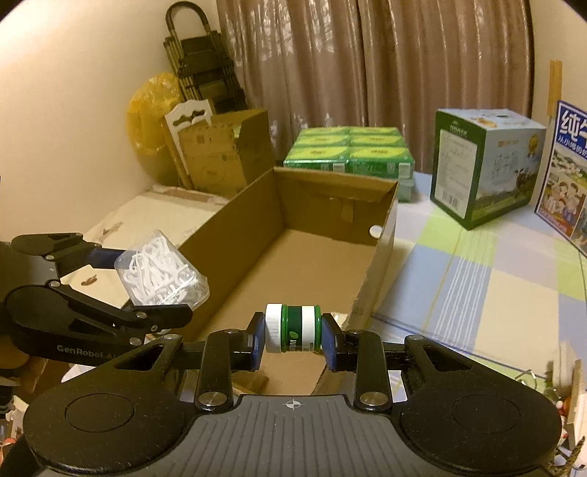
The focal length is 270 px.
Query: closer to camera: the checked tablecloth located at 458,279 or pixel 148,353?
Result: pixel 148,353
Query: Camera-wise, pixel 174,236 or pixel 285,264, which is closer?
Result: pixel 285,264
Query: How much farther away does pixel 273,33 sit than pixel 111,64? A rough figure will do.
Result: about 11 in
Query: If I'm looking through this camera, how far away is pixel 358,171? A rough figure will do.
Result: about 20 in
Query: Check whether the distance from the camera to pixel 184,77 is below 33 in. Write 1 for yes and 0 for no.
Result: 0
